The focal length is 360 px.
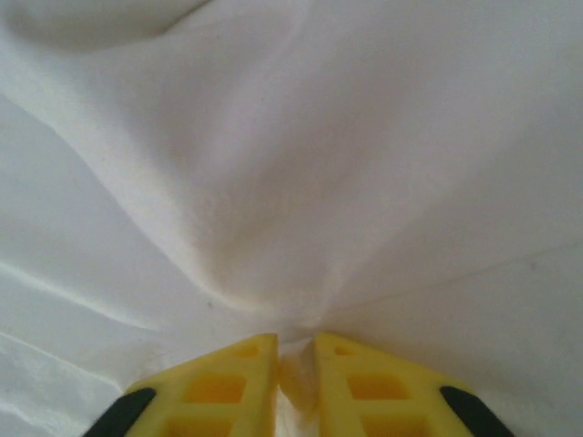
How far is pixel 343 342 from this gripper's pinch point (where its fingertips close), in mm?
16

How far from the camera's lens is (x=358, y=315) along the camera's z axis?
9.9cm

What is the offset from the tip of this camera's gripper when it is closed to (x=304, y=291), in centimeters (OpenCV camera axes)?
(0.2, -1.3, 1.0)

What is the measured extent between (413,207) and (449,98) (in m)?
0.026

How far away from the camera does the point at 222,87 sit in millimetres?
94

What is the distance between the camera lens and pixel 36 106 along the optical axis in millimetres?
121

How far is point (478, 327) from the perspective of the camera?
94 mm

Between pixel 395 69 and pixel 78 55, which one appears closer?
pixel 395 69

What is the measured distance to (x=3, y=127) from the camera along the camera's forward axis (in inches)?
5.09

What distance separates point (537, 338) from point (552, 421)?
0.081ft

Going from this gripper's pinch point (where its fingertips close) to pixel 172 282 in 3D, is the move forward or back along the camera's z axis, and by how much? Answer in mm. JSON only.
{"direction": "forward", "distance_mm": 29}

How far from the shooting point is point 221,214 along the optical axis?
10.2 centimetres

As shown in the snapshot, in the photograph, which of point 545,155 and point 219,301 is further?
point 219,301

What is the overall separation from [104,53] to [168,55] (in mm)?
22

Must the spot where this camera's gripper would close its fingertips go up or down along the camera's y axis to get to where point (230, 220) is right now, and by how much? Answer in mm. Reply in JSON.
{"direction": "up", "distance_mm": 34}

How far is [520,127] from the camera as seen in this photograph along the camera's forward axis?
8.0cm

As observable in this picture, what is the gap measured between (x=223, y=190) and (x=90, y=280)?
7.4 centimetres

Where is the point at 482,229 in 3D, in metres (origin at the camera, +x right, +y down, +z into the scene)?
(0.046, 0.004, 0.087)

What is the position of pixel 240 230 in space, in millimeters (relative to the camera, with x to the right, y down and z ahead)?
(-16, 4, 103)

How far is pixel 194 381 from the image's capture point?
0.069 meters

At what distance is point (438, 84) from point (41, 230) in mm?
146

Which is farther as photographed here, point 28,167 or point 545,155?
point 28,167

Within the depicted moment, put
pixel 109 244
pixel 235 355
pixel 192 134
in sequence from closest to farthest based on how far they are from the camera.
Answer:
pixel 235 355 < pixel 192 134 < pixel 109 244

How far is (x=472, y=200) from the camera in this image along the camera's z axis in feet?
0.282

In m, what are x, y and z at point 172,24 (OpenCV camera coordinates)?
(-0.033, -0.052, 0.095)

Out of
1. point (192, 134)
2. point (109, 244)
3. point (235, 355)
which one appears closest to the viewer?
point (235, 355)

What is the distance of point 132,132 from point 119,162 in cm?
1.2
